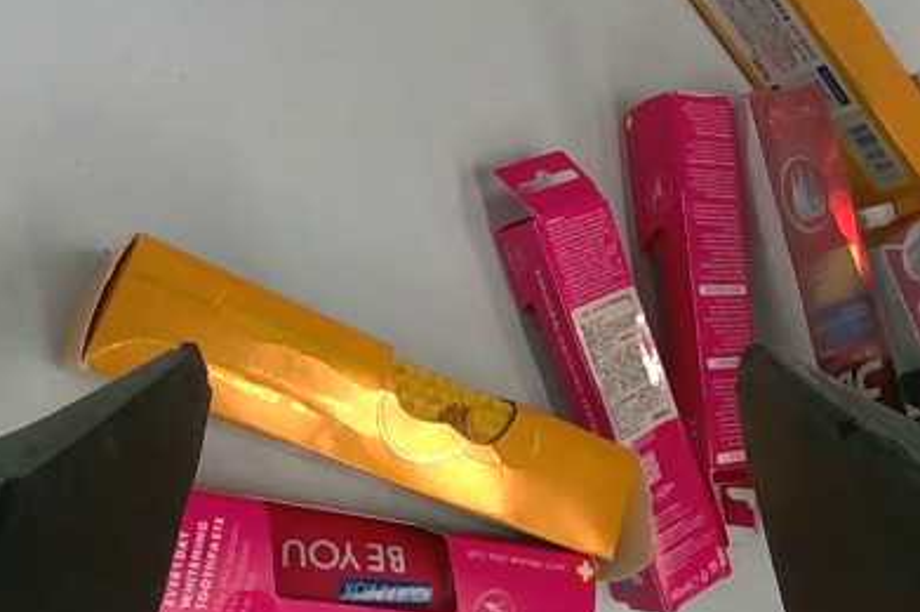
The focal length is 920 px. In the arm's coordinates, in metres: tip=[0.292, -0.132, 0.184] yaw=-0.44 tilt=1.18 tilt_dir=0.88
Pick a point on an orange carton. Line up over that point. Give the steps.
Orange carton: at (295, 375)
Spot straight below the gripper: (239, 413)
Error right in the picture ~ 0.015 m
Error up in the picture ~ 0.011 m
Picture right, in the arm's axes = (cos(yaw), sin(yaw)) = (cos(-0.44), sin(-0.44)) = (0.905, -0.426)
Picture up, in the arm's axes = (-sin(yaw), cos(yaw)) = (0.426, 0.905)
Move = error right * picture right + error up * picture up = 0.015 * (0.905, -0.426) + 0.011 * (0.426, 0.905) = (0.018, 0.004) m
Goal = tip + move = (0.292, -0.132) + (0.018, 0.004) = (0.310, -0.128) m
Distance to move = sqrt(0.018**2 + 0.004**2) = 0.018 m
Already lined up (within 0.02 m)? 0.018 < 0.02, so yes
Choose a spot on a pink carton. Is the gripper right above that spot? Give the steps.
Pink carton: at (561, 250)
Spot straight below the gripper: (239, 413)
Error right in the picture ~ 0.123 m
Error up in the picture ~ 0.065 m
Picture right, in the arm's axes = (cos(yaw), sin(yaw)) = (cos(-0.44), sin(-0.44)) = (0.905, -0.426)
Picture up, in the arm's axes = (-sin(yaw), cos(yaw)) = (0.426, 0.905)
Move = error right * picture right + error up * picture up = 0.123 * (0.905, -0.426) + 0.065 * (0.426, 0.905) = (0.139, 0.006) m
Goal = tip + move = (0.292, -0.132) + (0.139, 0.006) = (0.431, -0.126) m
Distance to move = sqrt(0.139**2 + 0.006**2) = 0.139 m
Lined up (within 0.02 m)? 0.139 >= 0.02, so no
